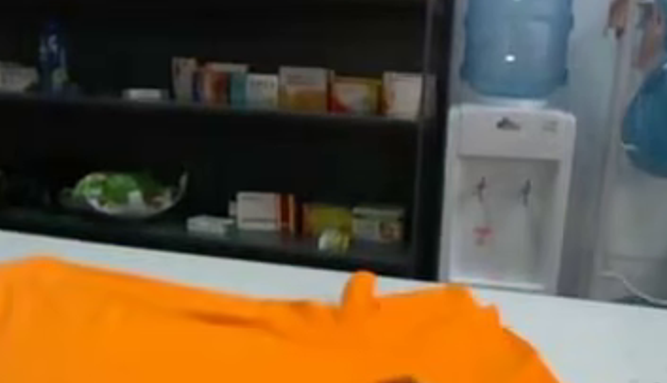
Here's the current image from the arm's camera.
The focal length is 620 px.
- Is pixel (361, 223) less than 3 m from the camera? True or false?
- True
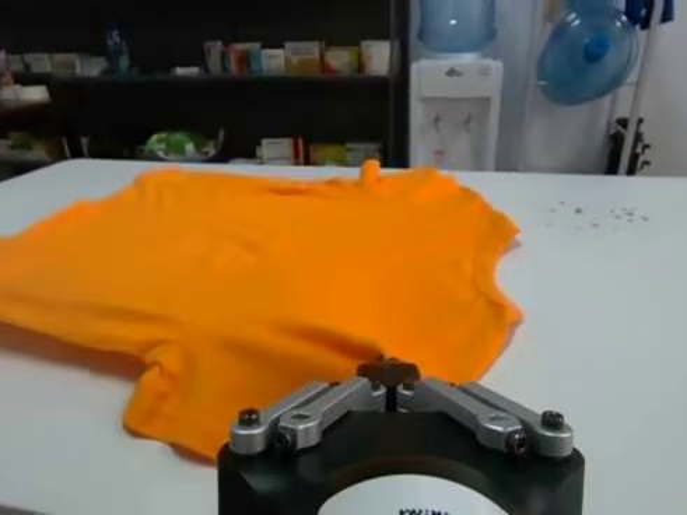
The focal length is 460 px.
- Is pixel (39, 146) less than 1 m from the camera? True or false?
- False
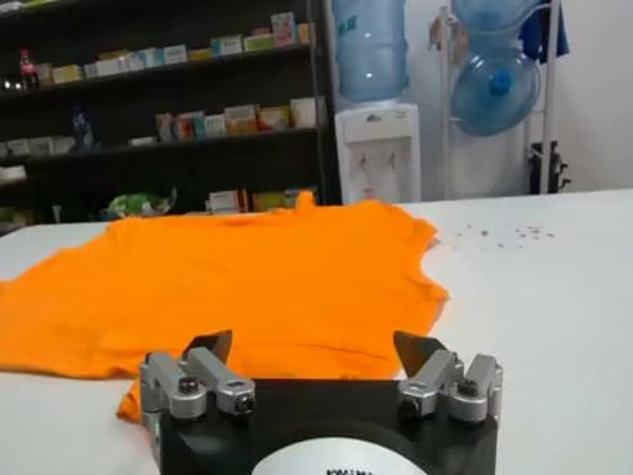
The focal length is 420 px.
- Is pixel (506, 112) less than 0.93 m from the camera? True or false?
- False
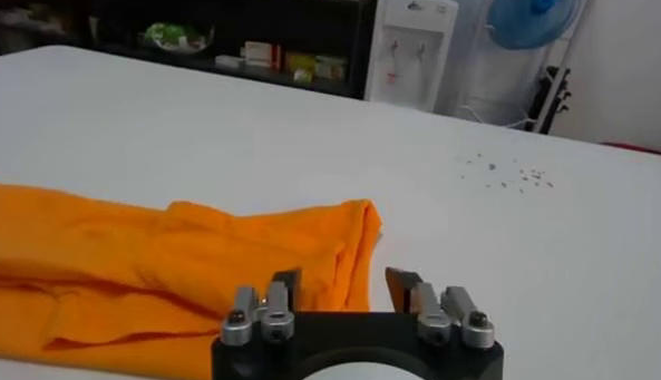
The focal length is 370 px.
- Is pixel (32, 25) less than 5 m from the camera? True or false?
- True
